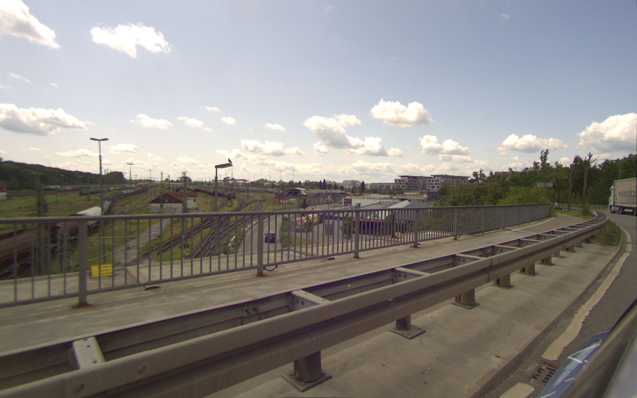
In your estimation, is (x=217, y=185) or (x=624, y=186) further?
(x=624, y=186)

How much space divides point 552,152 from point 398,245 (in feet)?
210

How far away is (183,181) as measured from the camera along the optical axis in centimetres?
4999

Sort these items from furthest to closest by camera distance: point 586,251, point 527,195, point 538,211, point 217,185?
point 527,195 > point 538,211 > point 217,185 > point 586,251

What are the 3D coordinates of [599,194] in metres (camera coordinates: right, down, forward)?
(65.80, -0.15, 76.03)

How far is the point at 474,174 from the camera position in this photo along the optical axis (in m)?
58.1

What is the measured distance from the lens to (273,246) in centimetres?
5287

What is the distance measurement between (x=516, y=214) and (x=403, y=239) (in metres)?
8.10

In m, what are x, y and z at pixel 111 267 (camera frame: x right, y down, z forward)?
(-23.46, 8.01, 38.10)

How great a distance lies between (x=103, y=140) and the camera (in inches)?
927

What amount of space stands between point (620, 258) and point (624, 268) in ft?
5.48

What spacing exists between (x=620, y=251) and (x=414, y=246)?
606 cm

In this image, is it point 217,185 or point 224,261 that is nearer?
point 217,185

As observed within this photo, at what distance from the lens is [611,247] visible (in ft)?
32.1

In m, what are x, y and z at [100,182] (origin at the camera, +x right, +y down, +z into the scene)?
(-15.26, -0.89, 23.47)

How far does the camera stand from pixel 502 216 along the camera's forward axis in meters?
12.9

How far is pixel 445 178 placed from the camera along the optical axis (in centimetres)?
2808

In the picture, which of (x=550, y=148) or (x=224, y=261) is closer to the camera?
(x=224, y=261)

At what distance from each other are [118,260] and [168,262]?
6.62m

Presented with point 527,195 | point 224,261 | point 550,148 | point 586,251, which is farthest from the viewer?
point 550,148

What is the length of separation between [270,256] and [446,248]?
3877 cm

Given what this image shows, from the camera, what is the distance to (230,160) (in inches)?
623

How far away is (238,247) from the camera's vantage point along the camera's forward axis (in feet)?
165
